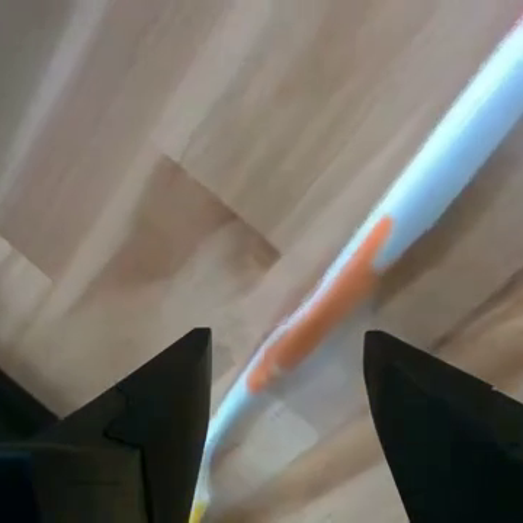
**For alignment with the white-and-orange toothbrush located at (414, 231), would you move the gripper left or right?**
Pretty sure it's right.

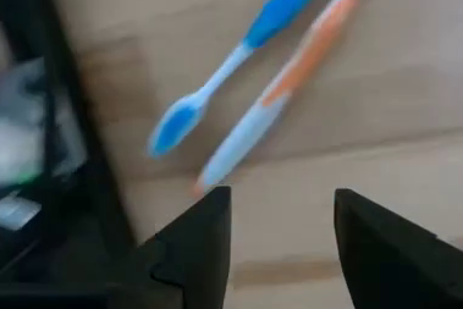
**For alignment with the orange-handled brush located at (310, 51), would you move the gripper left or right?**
Pretty sure it's right.

